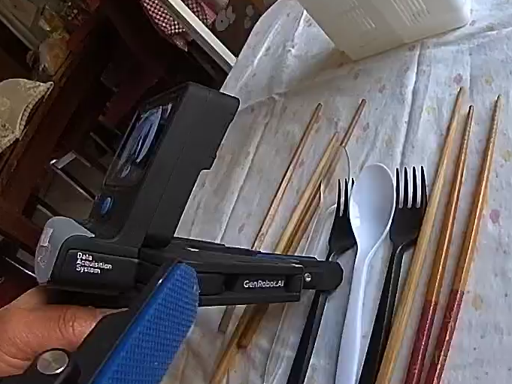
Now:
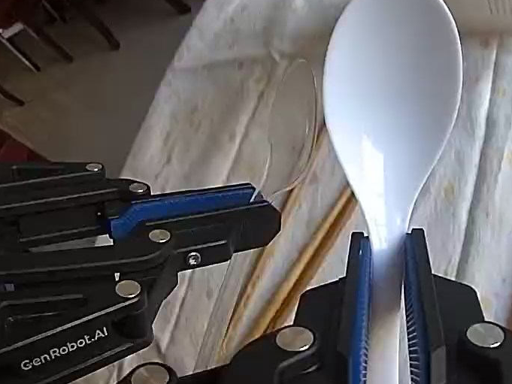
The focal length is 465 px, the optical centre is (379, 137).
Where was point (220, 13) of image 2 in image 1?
[237, 83]
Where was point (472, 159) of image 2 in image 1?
[403, 117]
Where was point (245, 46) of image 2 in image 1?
[255, 98]
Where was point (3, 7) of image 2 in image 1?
[54, 138]
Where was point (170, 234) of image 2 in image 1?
moved
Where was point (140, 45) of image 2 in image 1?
hidden
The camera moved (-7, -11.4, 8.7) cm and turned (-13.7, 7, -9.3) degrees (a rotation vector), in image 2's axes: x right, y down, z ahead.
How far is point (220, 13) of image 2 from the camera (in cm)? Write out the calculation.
In image 1: (237, 83)
Lens distortion: too large to triangulate
Depth by eye ~ 43.4 cm
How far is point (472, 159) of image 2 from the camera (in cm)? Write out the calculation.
In image 1: (403, 117)
Lens distortion: small
With the camera's turn undone = (403, 117) rotated by (13.7, -7, 9.3) degrees = (358, 2)
Shift in y = 2 - 159 = -157 px
Pixels from centre = 2 - 137 = -135 px
Depth = (focal length * move down - pixels from centre * move ahead) / shift = (465 * (-11.4) - (-135) * 8.7) / (-157) = (-5301 - (-1174.5)) / (-157) = -4126.5 / (-157) = 26.3 cm
